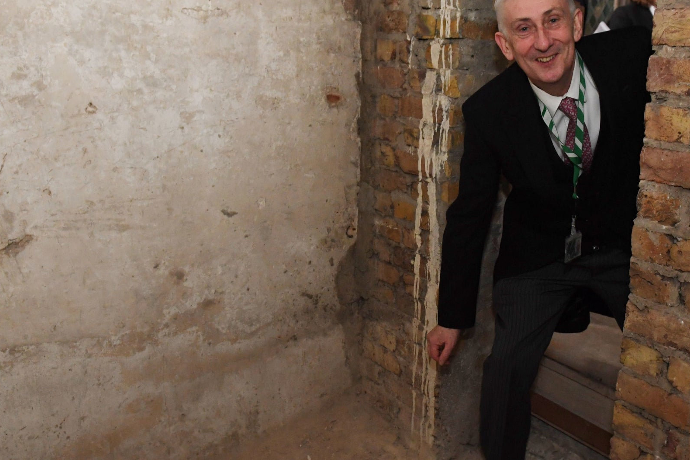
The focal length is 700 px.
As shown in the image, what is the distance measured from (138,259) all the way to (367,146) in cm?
95

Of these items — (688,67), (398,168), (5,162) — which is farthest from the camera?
(398,168)

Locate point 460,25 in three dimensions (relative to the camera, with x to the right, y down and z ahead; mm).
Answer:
(380, -669, 2274)

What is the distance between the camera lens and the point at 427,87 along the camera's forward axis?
2393 millimetres

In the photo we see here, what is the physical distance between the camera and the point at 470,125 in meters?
2.21

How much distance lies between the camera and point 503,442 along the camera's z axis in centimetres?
222

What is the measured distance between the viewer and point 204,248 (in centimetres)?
251

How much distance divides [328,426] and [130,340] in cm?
90

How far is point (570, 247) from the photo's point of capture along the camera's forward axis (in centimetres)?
210

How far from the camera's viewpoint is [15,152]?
6.92ft

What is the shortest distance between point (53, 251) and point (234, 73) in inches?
31.8

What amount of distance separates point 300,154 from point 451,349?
0.90 metres

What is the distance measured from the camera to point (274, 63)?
251 centimetres

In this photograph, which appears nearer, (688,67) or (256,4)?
(688,67)

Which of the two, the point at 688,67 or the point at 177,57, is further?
the point at 177,57

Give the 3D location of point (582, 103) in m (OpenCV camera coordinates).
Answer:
(0.70, -0.37, 2.00)

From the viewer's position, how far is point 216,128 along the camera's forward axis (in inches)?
96.0

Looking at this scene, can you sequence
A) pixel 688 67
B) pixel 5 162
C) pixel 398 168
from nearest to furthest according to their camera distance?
pixel 688 67 → pixel 5 162 → pixel 398 168

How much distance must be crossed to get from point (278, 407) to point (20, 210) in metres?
1.22

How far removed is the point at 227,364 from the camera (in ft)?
8.74

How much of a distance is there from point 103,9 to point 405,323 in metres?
1.47

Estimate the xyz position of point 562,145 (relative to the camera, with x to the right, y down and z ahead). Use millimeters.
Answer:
(649, -252, 2041)
